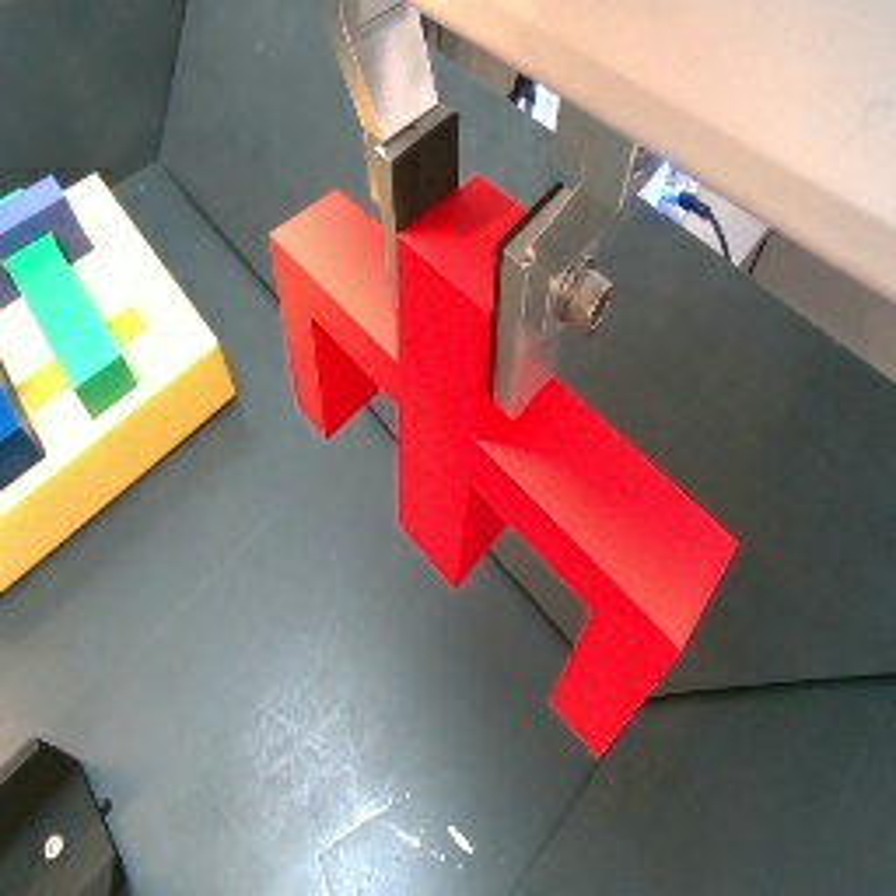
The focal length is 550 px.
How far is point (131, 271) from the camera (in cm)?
46.7
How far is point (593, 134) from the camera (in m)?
0.098
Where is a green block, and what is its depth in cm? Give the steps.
Pixel: (89, 355)
Edge pixels: (27, 250), (115, 402)
Size in pixels = sqrt((115 - 27)**2 + (402 - 250)**2) = 176 px
True size ~ 13.4 cm
Distance from the camera = focal length * true size / size in pixels = 550 * 13.4 / 176 = 41.9 cm
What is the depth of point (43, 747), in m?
0.312
